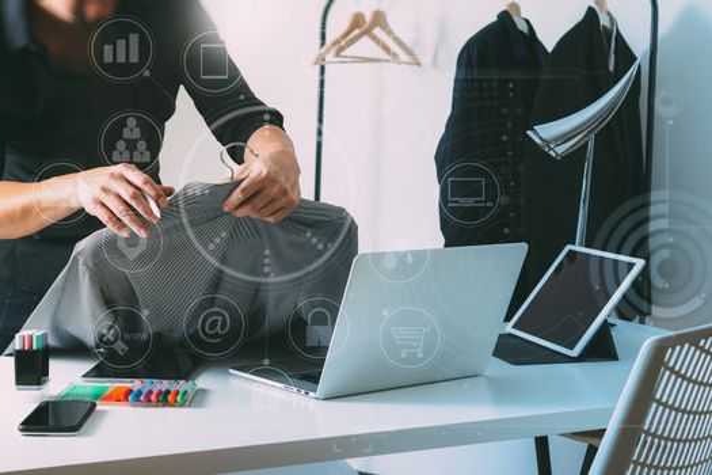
Operator: camera to the gray fabric garment distance pls
No need to be exact.
Robot: 2.2 m
Operator: Which one is deeper in the image, the laptop seen at (406, 322) or the desk lamp?
Robot: The desk lamp
Operator: How much length does the digital tablet seen at (574, 299) have? No need to be exact.
Robot: 0.3 m
